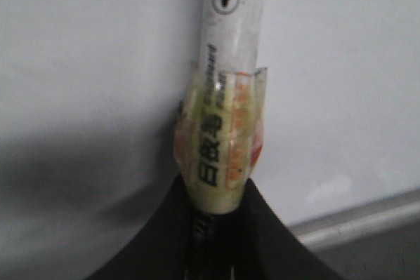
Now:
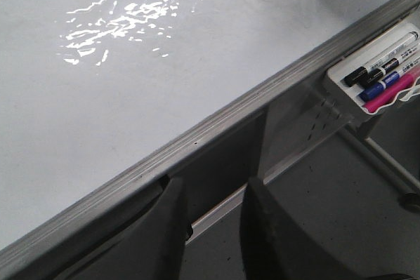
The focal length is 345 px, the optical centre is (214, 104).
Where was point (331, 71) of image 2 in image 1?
out of view
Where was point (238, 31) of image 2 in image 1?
out of view
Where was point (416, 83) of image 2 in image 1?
out of view
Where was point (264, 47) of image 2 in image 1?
out of view
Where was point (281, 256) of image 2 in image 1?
on the gripper
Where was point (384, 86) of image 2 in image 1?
out of view
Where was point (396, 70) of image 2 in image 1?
out of view
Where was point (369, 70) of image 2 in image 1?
out of view
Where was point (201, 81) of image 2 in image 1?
out of view
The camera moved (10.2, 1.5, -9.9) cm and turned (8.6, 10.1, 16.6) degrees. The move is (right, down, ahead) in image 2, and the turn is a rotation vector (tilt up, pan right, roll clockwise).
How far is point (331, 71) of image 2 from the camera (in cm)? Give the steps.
Match in image 1: out of view, so can't triangulate
Estimated depth ≈ 47.4 cm
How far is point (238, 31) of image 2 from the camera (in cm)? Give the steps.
Match in image 1: out of view, so can't triangulate
Estimated depth ≈ 27.9 cm
